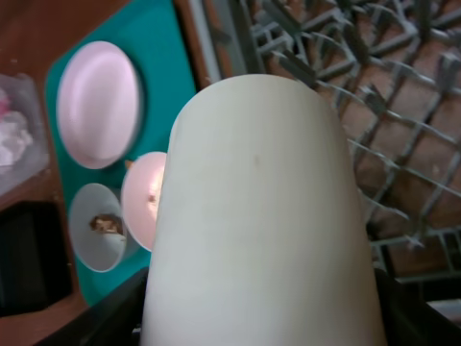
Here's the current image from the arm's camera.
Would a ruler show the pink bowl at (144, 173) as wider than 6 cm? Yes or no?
No
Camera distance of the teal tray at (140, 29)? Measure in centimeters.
Around 43.9 cm.
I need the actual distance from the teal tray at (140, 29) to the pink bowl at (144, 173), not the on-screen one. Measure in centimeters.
I'd say 21.0 cm.
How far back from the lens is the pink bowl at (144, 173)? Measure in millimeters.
The camera is 393 mm from the pink bowl at (144, 173).
